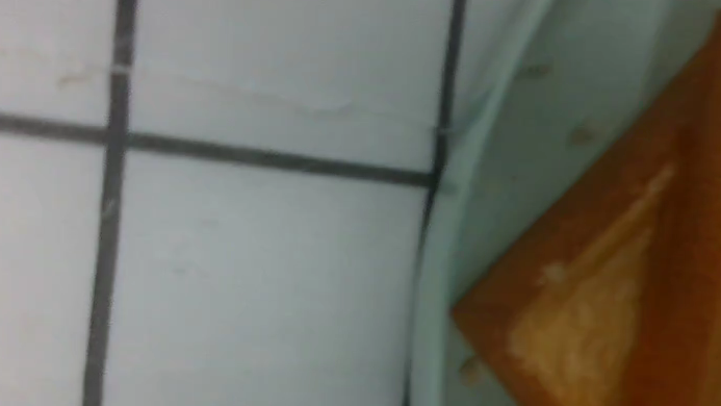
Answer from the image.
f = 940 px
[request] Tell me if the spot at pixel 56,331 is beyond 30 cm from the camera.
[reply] Nope
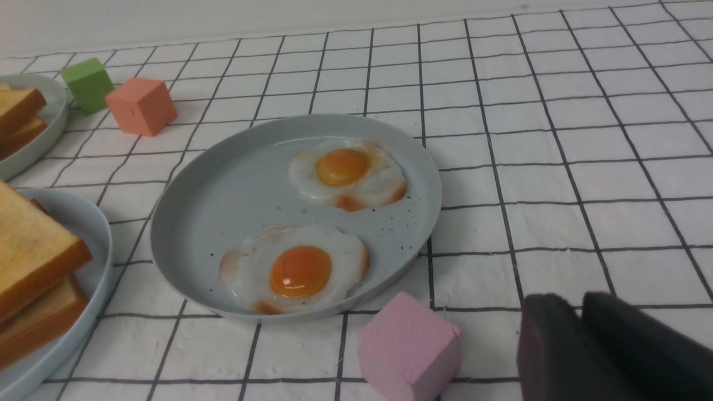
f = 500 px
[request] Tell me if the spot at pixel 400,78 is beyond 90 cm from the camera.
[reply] Nope
